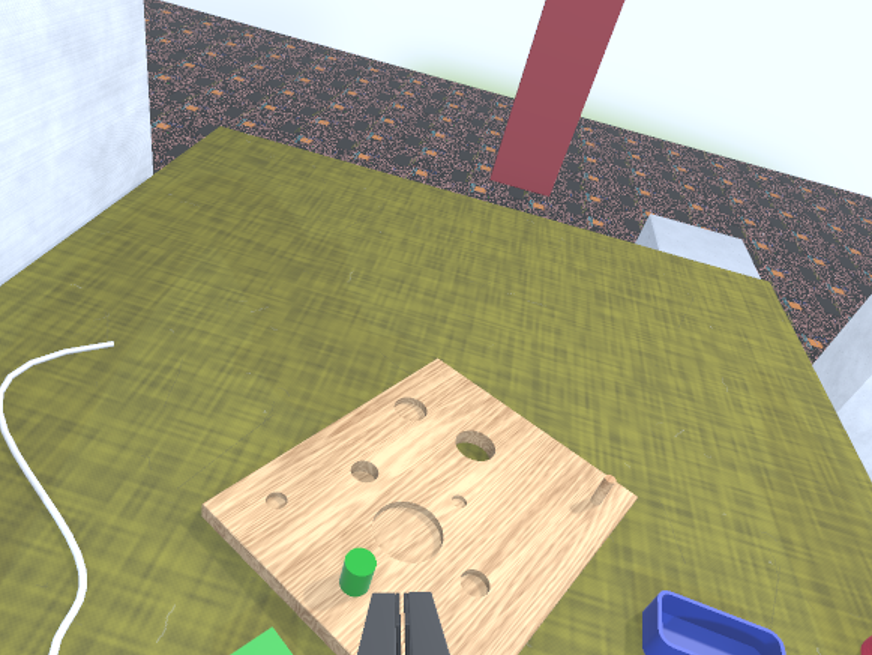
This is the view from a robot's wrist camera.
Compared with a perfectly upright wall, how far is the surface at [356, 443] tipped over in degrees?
90
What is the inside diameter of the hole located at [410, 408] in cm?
2
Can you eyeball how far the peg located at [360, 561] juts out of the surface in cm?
2
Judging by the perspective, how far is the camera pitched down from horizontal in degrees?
34
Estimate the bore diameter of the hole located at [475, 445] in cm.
3
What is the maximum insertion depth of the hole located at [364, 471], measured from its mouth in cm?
1
